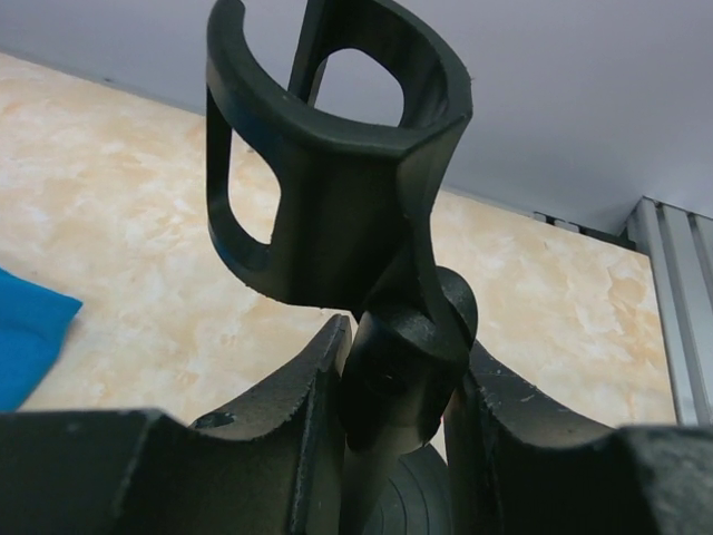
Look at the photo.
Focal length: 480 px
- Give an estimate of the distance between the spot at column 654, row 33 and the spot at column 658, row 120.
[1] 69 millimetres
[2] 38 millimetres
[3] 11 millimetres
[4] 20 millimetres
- 1
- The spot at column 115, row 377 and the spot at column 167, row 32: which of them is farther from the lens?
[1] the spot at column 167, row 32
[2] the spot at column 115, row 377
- 1
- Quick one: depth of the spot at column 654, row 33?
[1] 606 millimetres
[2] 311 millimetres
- 2
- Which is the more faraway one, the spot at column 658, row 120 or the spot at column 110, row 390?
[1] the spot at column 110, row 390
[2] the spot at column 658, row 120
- 2
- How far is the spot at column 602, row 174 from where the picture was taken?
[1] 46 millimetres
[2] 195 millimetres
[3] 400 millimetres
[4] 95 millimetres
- 3
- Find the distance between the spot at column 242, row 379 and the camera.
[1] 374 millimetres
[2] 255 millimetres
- 2
